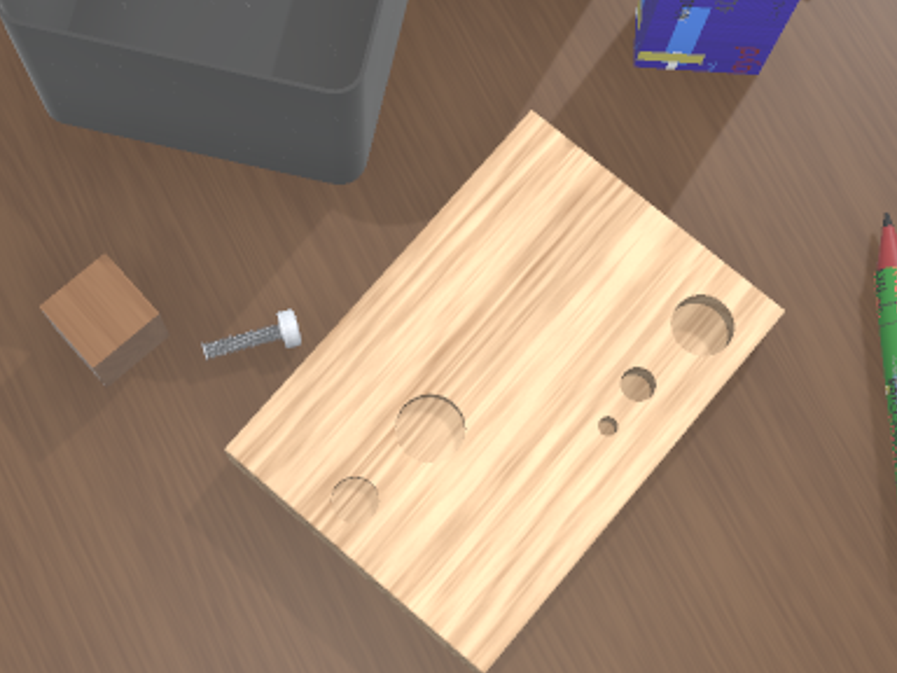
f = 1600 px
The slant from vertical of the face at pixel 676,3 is 0°.
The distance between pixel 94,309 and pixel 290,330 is 79 mm.
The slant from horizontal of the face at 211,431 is 0°.
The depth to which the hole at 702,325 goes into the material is 13 mm.
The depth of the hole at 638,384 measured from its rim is 13 mm.
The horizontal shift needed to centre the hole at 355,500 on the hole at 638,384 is 121 mm.
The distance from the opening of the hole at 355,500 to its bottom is 4 mm.
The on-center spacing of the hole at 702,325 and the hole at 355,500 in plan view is 156 mm.
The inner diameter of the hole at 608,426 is 8 mm.
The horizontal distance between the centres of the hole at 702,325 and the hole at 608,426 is 57 mm.
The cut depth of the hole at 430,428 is 6 mm.
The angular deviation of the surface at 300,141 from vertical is 0°.
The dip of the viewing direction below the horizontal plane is 75°.
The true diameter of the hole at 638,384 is 14 mm.
